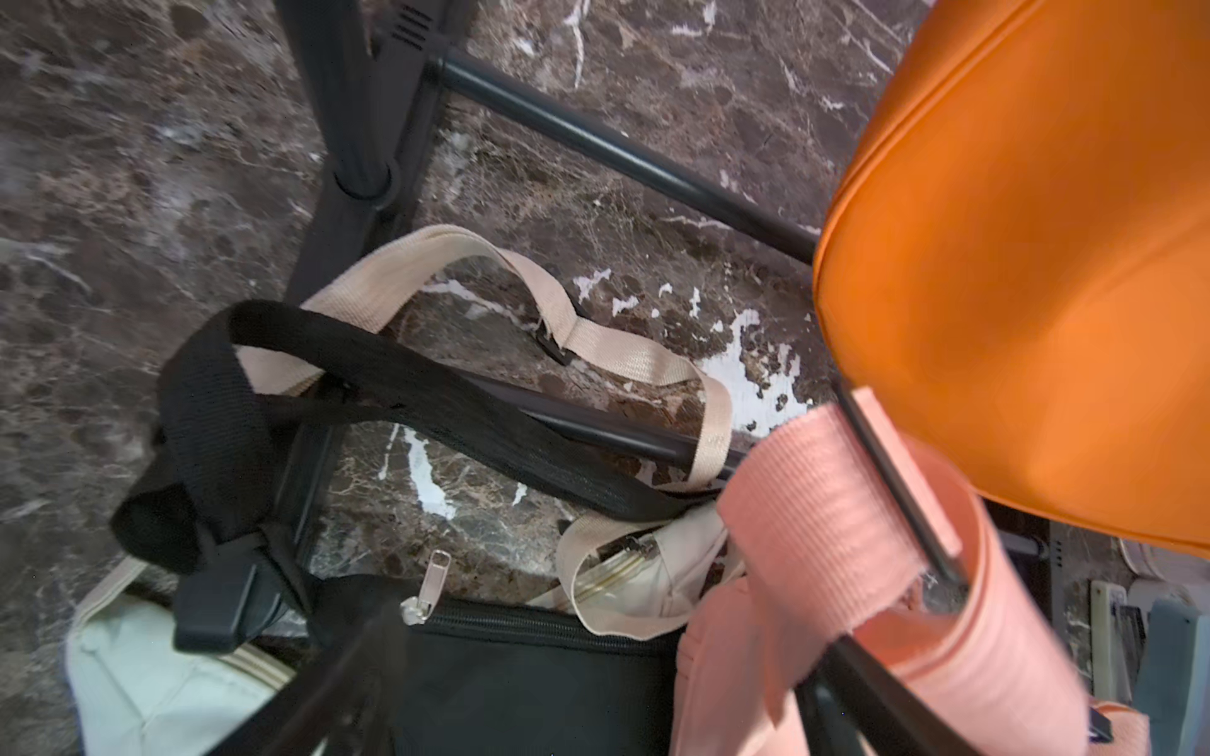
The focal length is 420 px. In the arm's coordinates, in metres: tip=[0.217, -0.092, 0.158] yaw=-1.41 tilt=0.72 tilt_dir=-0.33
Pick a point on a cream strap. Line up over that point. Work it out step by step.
Cream strap: at (372, 290)
Going straight down, the gripper lands at: (489, 517)
Error right in the picture: about -0.061 m
Error up in the picture: about 0.100 m
Picture right, in the arm's axes = (cos(yaw), sin(yaw)) = (cos(-1.41), sin(-1.41)) = (0.160, -0.987)
Picture up, in the arm's axes = (-sin(yaw), cos(yaw)) = (0.987, 0.160)
Move = error right * picture right + error up * picture up = -0.061 * (0.160, -0.987) + 0.100 * (0.987, 0.160) = (0.089, 0.076) m
New position = tip + move = (0.217, -0.092) + (0.089, 0.076) = (0.306, -0.016) m
Distance to move = sqrt(0.089^2 + 0.076^2) = 0.117 m
Lined up already (within 0.02 m)? 0.117 >= 0.02, so no
